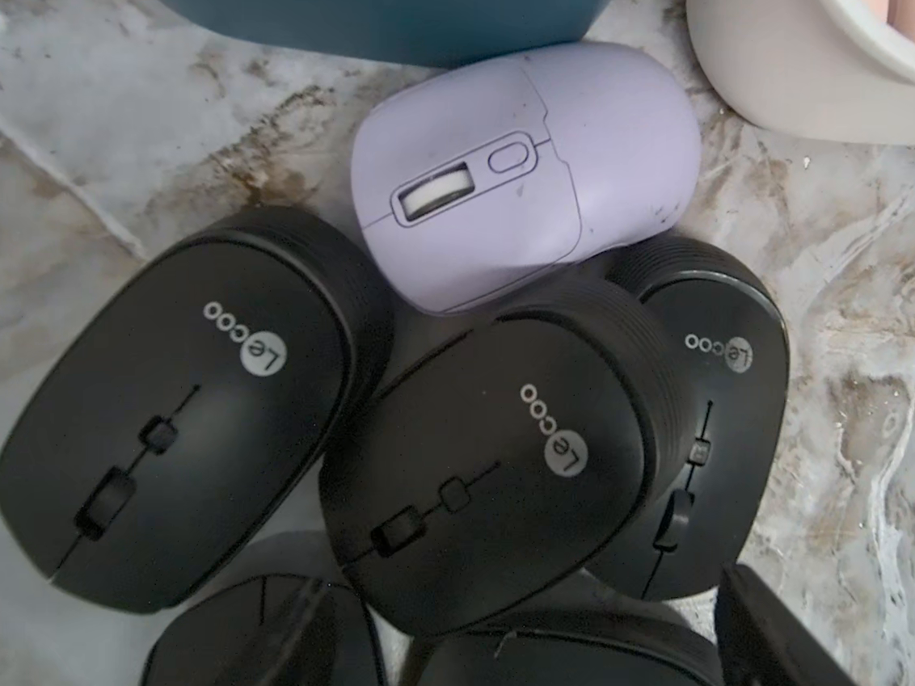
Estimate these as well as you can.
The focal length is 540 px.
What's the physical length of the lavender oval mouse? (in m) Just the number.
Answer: 0.100
